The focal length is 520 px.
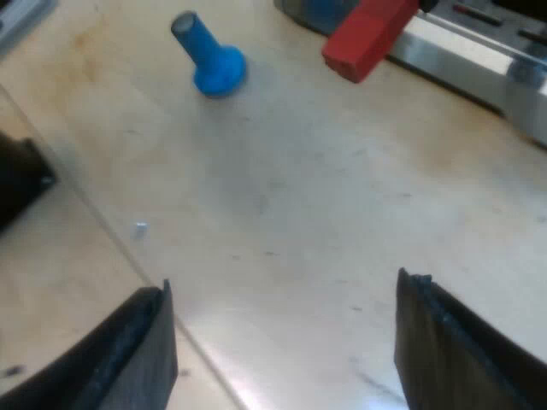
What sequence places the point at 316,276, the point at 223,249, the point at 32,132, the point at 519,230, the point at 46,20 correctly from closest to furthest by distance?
the point at 519,230 → the point at 316,276 → the point at 223,249 → the point at 32,132 → the point at 46,20

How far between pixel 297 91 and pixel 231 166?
0.277ft

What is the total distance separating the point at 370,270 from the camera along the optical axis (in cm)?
34.9

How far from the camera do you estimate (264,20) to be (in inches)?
19.37

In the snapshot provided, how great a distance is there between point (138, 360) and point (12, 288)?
0.429m

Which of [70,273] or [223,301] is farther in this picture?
[70,273]

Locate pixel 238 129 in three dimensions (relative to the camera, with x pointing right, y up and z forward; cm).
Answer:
(-3.7, 7.3, 44.7)

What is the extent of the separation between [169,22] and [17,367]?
0.358m

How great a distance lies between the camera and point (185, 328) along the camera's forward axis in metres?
0.382

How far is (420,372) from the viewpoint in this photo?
0.362ft

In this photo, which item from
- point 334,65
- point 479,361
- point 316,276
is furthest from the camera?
point 316,276

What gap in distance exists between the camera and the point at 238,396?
34.6 centimetres

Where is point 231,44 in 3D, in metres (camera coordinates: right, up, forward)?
(-0.047, 0.160, 0.496)

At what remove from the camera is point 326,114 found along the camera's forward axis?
41.8 centimetres

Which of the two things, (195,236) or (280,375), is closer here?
(280,375)

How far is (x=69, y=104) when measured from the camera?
1.797 ft

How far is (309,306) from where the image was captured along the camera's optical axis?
1.161 feet

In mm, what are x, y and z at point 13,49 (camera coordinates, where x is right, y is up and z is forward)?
(-324, 199, 637)

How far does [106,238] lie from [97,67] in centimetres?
21.5

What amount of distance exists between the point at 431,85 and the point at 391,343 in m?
0.194

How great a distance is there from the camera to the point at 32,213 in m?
0.497

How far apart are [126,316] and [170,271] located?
319 mm

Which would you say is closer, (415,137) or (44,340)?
(415,137)
